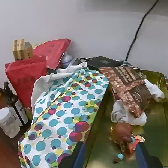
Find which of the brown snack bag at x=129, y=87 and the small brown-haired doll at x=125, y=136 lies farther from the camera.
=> The brown snack bag is further away.
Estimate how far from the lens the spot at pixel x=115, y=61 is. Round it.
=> Looks like 53 cm.
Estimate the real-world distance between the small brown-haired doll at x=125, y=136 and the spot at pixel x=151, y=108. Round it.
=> The distance is about 15 cm.
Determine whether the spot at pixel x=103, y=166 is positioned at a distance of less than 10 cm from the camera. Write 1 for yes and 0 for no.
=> 0
